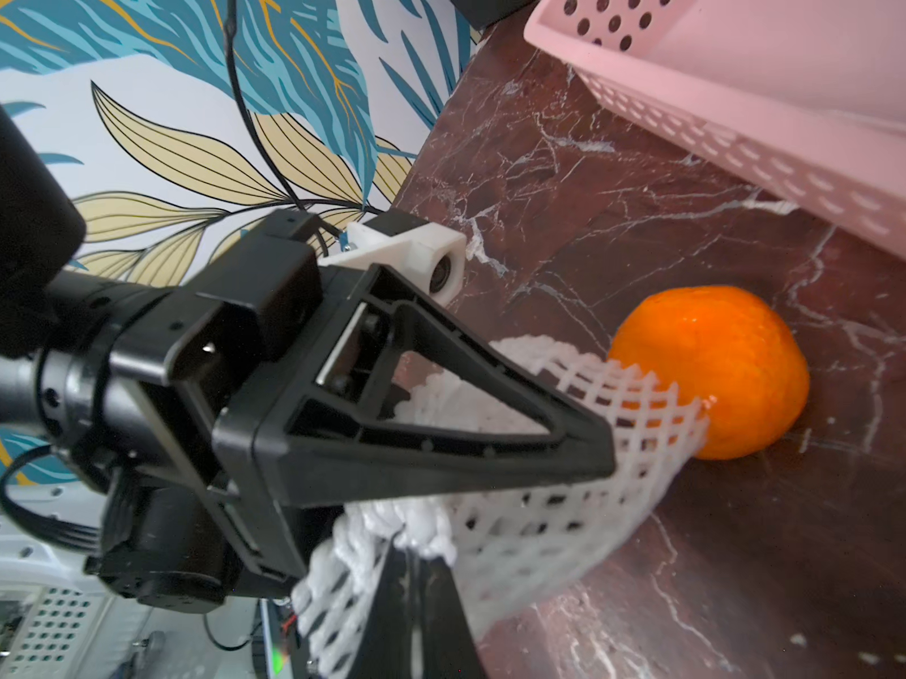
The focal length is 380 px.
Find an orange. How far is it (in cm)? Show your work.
Pixel: (707, 335)
Endpoints: (680, 396), (775, 312)
Size in the image = sqrt((775 - 680)^2 + (396 - 312)^2) = 127 px
True size ≈ 4.3 cm
Depth = focal length * true size / size in the image = 380 * 4.3 / 127 = 12.9 cm
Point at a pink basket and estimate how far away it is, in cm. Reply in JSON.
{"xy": [809, 93], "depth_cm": 17.9}
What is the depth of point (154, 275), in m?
0.496
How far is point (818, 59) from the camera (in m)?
0.182
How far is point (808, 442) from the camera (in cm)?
13.9
